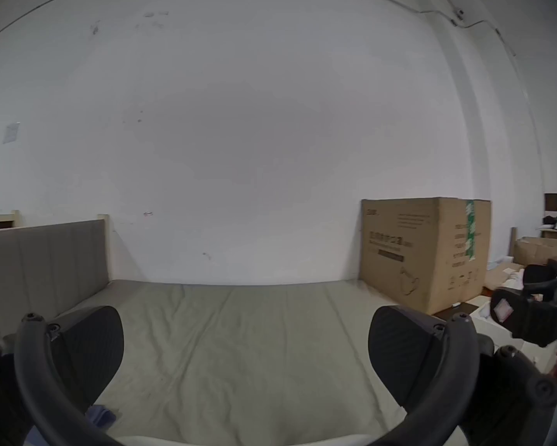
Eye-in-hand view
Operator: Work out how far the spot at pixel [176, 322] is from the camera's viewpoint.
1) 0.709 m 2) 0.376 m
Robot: 1) 0.709 m
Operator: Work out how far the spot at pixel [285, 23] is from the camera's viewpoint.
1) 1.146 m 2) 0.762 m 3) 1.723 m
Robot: 1) 1.146 m
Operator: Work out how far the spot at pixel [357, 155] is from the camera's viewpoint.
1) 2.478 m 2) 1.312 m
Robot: 2) 1.312 m
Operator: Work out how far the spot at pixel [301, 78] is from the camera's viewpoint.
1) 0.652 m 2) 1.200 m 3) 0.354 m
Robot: 2) 1.200 m
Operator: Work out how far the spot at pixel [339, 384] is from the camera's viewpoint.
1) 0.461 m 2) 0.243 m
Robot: 1) 0.461 m
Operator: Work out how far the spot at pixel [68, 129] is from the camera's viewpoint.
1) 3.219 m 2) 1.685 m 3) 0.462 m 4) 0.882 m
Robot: 4) 0.882 m
